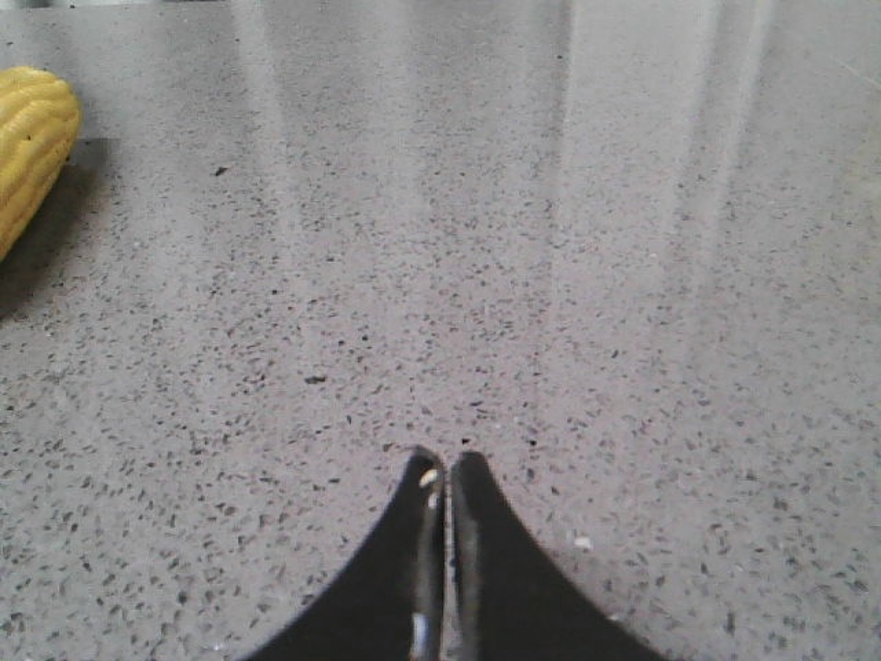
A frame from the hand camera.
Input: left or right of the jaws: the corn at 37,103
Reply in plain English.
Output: The side of the gripper that the corn at 37,103 is on is the left.
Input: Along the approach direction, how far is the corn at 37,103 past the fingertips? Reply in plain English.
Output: Moving straight along its axis, the tool tip reaches the level of the corn at 37,103 after 199 millimetres.
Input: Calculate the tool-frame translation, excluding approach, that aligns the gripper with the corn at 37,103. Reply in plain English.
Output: The in-plane displacement from the gripper axis to the corn at 37,103 amounts to 167 millimetres to the left and 54 millimetres up.
